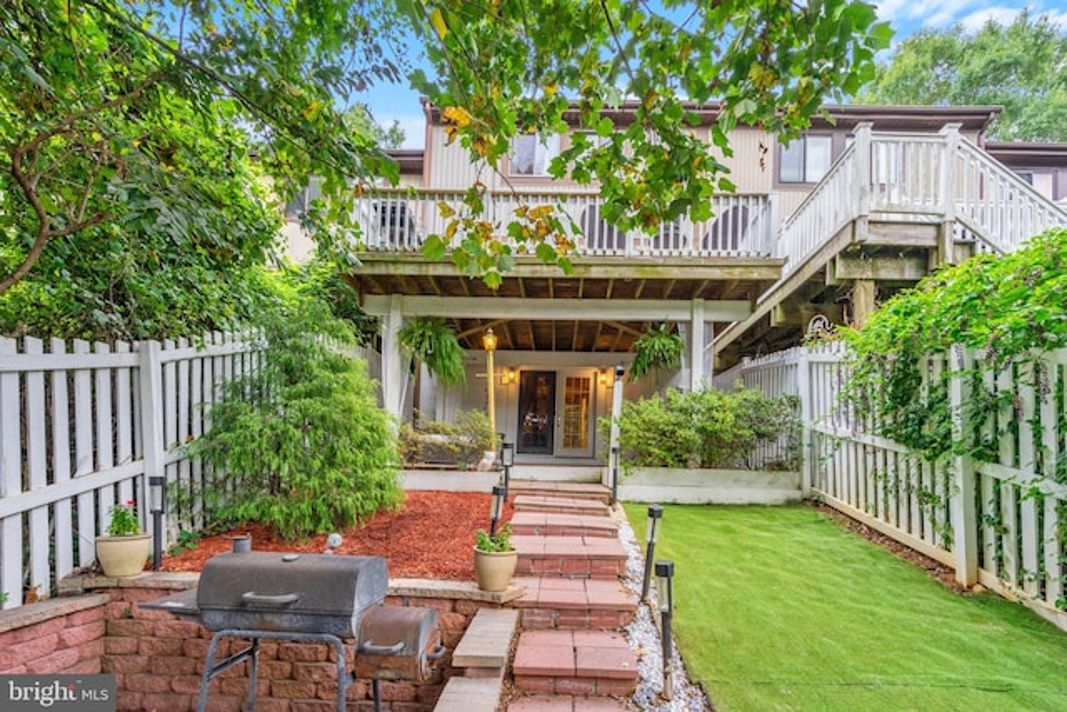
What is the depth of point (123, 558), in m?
3.29
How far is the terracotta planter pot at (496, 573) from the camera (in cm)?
337.3
